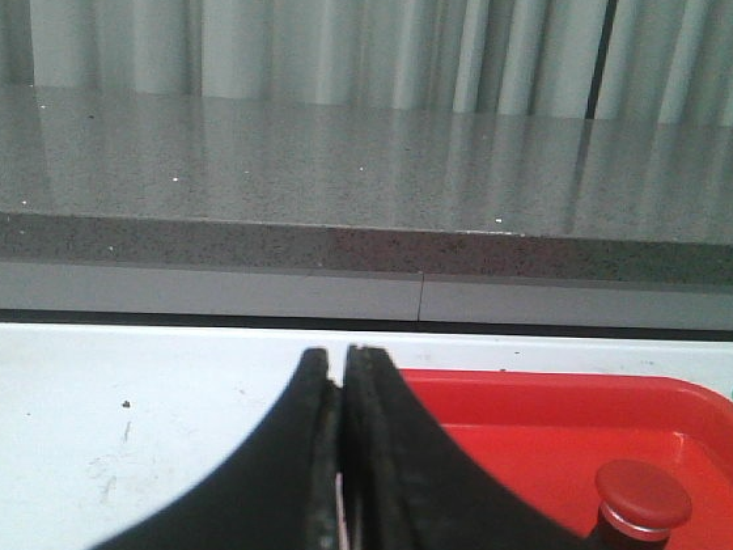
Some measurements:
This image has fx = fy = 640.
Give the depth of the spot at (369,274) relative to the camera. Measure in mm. The spot at (369,274) sits about 541 millimeters away.
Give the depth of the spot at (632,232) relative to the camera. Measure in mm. The spot at (632,232) sits about 550 millimeters away.
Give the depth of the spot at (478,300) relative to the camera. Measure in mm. The spot at (478,300) sits about 562 millimeters away.
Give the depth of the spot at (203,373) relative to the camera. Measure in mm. The spot at (203,373) sits about 478 millimeters away.
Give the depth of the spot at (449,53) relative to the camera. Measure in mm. The spot at (449,53) sits about 969 millimeters away.
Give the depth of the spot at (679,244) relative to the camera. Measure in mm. The spot at (679,244) sits about 540 millimeters away.
